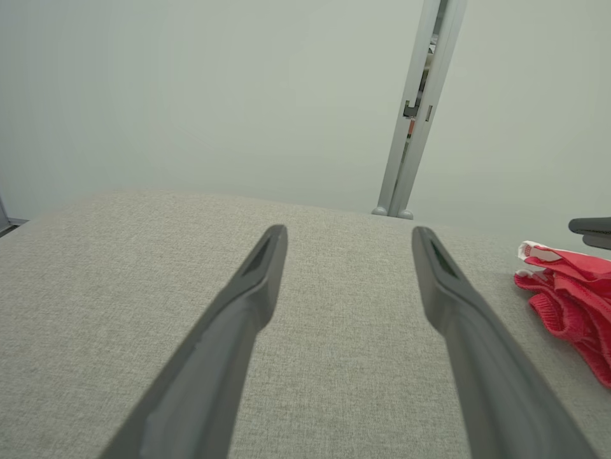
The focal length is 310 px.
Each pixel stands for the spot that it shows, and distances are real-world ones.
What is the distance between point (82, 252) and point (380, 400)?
1.006 ft

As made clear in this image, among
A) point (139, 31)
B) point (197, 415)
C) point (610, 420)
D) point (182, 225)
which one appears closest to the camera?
point (197, 415)

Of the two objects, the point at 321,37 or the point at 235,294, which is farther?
the point at 321,37

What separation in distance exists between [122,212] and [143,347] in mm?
219

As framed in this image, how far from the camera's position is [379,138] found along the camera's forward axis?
0.690 m

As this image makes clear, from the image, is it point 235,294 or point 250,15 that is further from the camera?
point 250,15

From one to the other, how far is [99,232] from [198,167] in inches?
17.13

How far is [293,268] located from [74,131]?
717 millimetres

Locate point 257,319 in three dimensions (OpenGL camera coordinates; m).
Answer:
(-0.012, -0.023, -0.082)

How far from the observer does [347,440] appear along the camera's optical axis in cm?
18.8

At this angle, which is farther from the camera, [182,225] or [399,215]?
[399,215]

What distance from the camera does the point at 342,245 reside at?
0.361 metres

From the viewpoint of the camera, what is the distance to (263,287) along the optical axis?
8.3 centimetres

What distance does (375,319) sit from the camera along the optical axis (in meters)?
0.265

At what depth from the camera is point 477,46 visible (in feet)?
1.895

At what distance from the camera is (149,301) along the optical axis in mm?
269

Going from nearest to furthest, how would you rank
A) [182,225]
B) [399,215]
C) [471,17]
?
1. [182,225]
2. [471,17]
3. [399,215]

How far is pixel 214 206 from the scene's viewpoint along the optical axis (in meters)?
0.426

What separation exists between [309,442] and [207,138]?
0.670 meters

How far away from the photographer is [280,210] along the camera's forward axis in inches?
17.06

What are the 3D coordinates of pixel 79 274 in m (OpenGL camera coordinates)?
(-0.200, -0.040, -0.293)

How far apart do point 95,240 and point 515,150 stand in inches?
31.79

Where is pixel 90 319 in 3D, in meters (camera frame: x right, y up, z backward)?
(-0.164, -0.068, -0.252)
